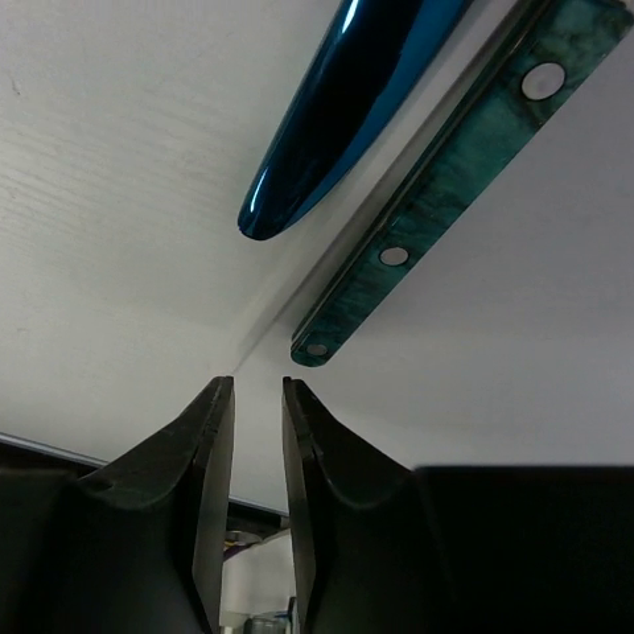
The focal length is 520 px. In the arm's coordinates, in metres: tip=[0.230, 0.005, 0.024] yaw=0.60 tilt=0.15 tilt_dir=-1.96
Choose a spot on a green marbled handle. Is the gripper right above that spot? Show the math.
Green marbled handle: at (457, 185)
Going straight down, the gripper lands at: (265, 326)
Error right in the picture ≈ 0.038 m
Error up in the picture ≈ 0.065 m
Picture right, in the arm's axes = (cos(yaw), sin(yaw)) = (cos(0.60), sin(0.60)) = (0.825, 0.565)
Picture up, in the arm's axes = (-sin(yaw), cos(yaw)) = (-0.565, 0.825)
Move = error right · picture right + error up · picture up = 0.038 · (0.825, 0.565) + 0.065 · (-0.565, 0.825) = (-0.005, 0.075) m
New position = tip + move = (0.230, 0.005) + (-0.005, 0.075) = (0.225, 0.080) m
Length of the move = √((-0.005)² + 0.075²) = 0.075 m
Lined up (within 0.02 m)? 0.075 ≥ 0.02, so no
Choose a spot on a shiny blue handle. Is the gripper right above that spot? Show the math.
Shiny blue handle: at (348, 106)
Going straight down, the gripper lands at: (265, 326)
Error right in the picture ≈ 0.015 m
Error up in the picture ≈ 0.079 m
Picture right, in the arm's axes = (cos(yaw), sin(yaw)) = (cos(0.60), sin(0.60)) = (0.825, 0.565)
Picture up, in the arm's axes = (-sin(yaw), cos(yaw)) = (-0.565, 0.825)
Move = error right · picture right + error up · picture up = 0.015 · (0.825, 0.565) + 0.079 · (-0.565, 0.825) = (-0.032, 0.074) m
New position = tip + move = (0.230, 0.005) + (-0.032, 0.074) = (0.198, 0.079) m
Length of the move = √((-0.032)² + 0.074²) = 0.081 m
Lined up (within 0.02 m)? 0.081 ≥ 0.02, so no
